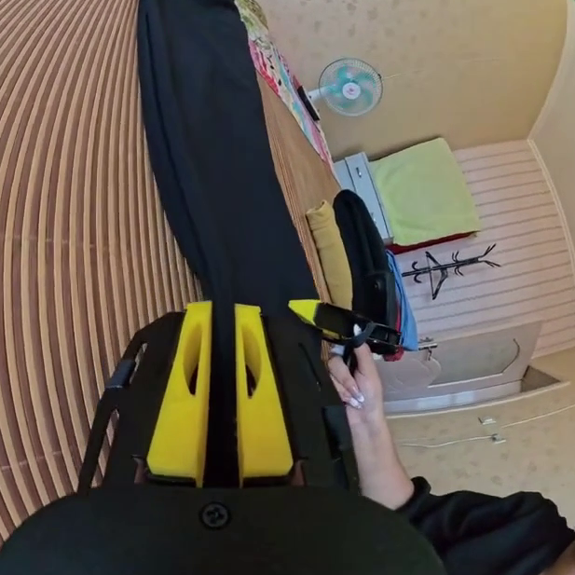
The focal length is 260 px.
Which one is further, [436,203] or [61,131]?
[436,203]

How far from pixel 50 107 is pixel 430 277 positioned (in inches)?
110.76

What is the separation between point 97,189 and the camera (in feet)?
0.48

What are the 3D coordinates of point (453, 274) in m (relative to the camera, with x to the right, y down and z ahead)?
(1.638, -0.154, 2.374)

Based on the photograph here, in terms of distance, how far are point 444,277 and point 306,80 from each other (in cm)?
204.9

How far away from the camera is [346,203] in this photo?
723mm

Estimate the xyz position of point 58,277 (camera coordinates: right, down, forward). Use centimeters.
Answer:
(-12.8, -0.9, 11.1)

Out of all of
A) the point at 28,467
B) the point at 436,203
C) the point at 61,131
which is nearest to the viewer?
the point at 28,467

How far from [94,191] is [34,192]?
4.4cm

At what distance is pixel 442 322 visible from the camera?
2406 millimetres

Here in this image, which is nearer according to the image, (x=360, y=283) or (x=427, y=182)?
(x=360, y=283)

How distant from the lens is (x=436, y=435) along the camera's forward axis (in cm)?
139.2

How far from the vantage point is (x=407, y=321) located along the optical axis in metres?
0.90

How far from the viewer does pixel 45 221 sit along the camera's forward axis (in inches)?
4.25

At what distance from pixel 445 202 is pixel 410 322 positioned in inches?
74.49

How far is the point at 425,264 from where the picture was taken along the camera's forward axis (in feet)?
8.06

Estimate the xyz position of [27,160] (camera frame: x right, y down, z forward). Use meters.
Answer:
(-0.152, -0.086, 0.098)

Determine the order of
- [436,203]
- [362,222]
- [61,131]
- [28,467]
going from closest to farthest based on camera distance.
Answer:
[28,467], [61,131], [362,222], [436,203]

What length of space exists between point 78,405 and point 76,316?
0.172ft

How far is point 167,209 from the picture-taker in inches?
7.92

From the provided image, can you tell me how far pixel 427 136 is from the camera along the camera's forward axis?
2.17 meters

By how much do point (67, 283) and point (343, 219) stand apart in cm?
69.6

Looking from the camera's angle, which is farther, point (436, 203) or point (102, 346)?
point (436, 203)
